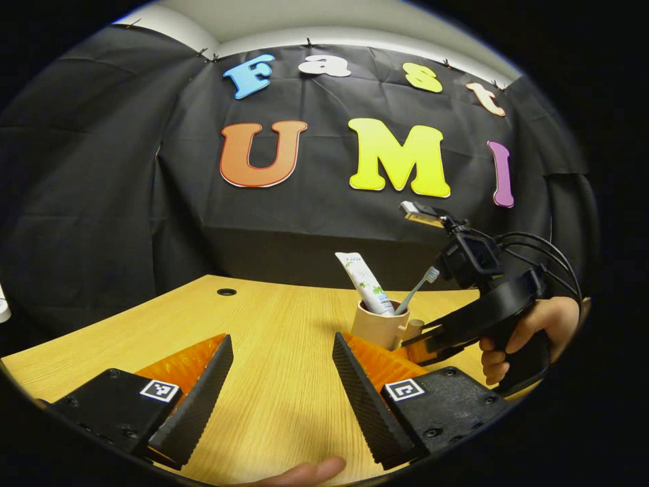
Prompt: Which of pixel x=211, y=148 and pixel x=199, y=322 is the camera farther from?
Response: pixel x=211, y=148

Prompt: Estimate how far from the lens pixel x=388, y=272 is. Report lengths in inches.
Response: 25.1 in

Prompt: Answer this for the image: pixel x=305, y=374 closer to the camera than pixel x=319, y=332? True or false?
Response: true

Prompt: Where along the depth axis is pixel x=236, y=351, counting from the camera? Report lengths in inches.
Response: 9.7 in

Prompt: Tell me how far into the scene pixel x=439, y=238 sits, measured from the camera. Report lengths in inches.
Response: 24.6 in

Prompt: how far away is pixel x=199, y=322 from pixel x=319, y=332
Report lengths in inches.
Response: 8.2 in

